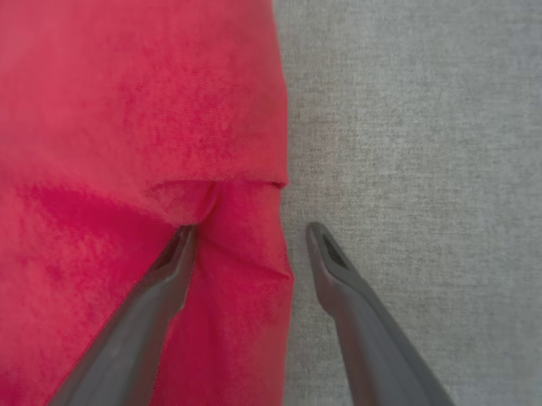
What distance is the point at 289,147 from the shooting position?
0.344ft

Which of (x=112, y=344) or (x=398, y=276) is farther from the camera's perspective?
(x=398, y=276)

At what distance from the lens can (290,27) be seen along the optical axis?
0.358ft

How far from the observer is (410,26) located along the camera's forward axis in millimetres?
105

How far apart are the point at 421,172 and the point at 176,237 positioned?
9.1 cm

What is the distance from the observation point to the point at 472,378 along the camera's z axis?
0.095 meters

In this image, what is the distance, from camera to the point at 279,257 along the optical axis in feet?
0.316

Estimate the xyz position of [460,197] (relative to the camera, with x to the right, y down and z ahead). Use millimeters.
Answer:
(67, -2, 98)

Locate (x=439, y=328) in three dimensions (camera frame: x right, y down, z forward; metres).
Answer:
(0.061, 0.045, 0.096)

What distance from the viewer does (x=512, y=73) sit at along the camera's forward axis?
10.0cm

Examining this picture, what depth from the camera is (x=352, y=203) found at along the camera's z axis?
10.1cm

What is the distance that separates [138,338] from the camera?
2.44 inches

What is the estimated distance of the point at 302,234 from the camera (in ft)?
0.336

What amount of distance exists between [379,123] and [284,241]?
0.055 meters

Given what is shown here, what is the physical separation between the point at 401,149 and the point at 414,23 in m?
0.047

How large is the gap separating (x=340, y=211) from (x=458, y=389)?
79mm

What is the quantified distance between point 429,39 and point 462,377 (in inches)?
4.88

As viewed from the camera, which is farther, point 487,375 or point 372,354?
point 487,375

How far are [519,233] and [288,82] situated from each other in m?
0.099

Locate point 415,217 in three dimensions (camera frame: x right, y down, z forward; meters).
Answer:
(0.052, 0.005, 0.099)

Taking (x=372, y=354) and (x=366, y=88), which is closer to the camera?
(x=372, y=354)
